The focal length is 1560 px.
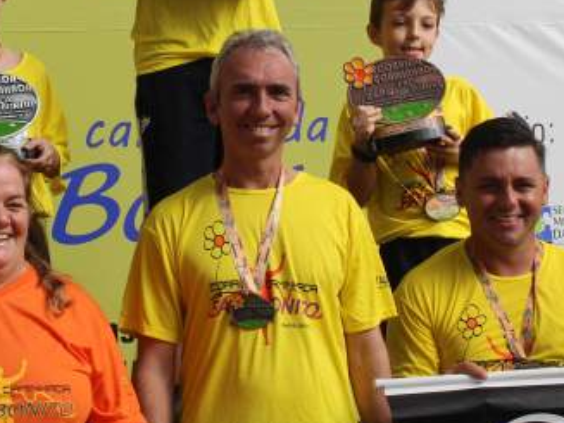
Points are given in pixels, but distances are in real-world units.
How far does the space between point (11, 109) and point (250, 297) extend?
107 cm

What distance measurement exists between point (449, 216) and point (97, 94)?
229cm

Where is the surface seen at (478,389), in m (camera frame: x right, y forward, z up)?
(0.37, 2.99, -0.34)

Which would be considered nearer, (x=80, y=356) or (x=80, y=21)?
(x=80, y=356)

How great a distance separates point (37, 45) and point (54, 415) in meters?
3.24

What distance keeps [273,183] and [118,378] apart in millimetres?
498

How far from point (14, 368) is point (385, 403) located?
2.31ft

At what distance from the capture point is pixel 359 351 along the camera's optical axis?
308 centimetres

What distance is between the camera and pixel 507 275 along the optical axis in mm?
3300

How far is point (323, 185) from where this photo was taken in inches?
125

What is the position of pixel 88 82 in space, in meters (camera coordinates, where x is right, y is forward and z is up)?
(-0.74, 5.94, 0.49)

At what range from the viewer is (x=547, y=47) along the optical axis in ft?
20.9

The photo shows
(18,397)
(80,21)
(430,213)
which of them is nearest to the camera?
(18,397)

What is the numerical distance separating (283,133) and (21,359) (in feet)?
2.24

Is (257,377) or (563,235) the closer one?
(257,377)

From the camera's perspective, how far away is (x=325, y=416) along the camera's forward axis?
117 inches

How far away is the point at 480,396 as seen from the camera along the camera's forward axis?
2.99 meters

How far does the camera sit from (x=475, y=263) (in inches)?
130

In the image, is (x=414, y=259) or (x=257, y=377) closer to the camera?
(x=257, y=377)

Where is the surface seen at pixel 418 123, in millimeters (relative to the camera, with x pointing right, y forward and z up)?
(330, 3806, 214)

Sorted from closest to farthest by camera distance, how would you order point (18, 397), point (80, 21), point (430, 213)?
1. point (18, 397)
2. point (430, 213)
3. point (80, 21)

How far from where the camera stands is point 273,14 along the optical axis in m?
4.25

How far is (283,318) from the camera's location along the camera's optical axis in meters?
3.00
